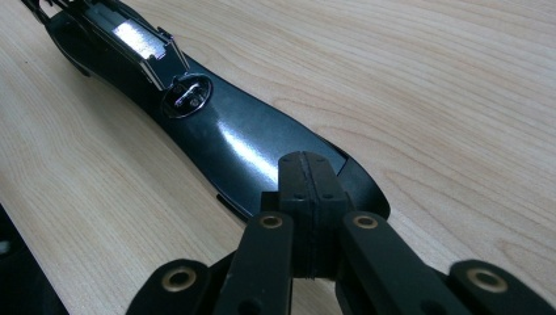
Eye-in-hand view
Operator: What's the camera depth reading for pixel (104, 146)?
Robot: 0.157 meters
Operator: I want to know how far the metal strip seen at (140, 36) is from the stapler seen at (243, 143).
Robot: 0.067 meters
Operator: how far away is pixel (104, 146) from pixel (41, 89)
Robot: 0.075 meters
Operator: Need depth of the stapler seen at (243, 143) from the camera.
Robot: 0.129 meters
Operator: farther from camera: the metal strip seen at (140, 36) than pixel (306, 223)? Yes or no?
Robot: Yes
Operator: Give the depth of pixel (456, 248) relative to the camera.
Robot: 0.111 meters
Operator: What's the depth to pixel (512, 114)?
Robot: 0.133 meters
